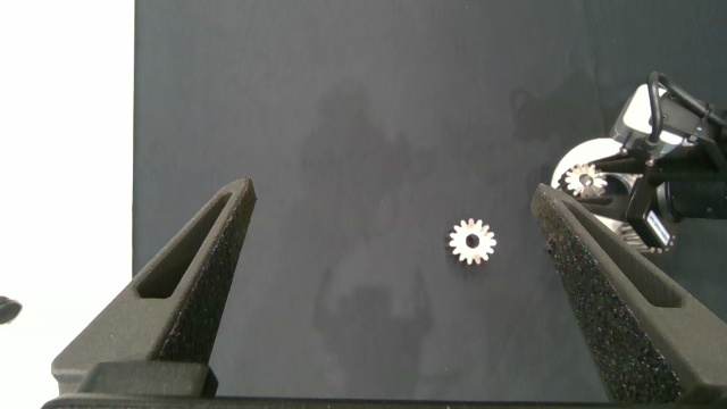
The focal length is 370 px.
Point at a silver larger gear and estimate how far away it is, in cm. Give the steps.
Location: (473, 242)
Opposite edges: (462, 220), (481, 259)
Size in the image = √((481 − 462)² + (259 − 220)²) = 43 px
Real size ≈ 4.9 cm
Depth = focal length × real size / size in the image = 370 × 4.9 / 43 = 42.2 cm
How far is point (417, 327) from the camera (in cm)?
42.1
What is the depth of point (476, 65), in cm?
48.0
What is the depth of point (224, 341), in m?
0.423
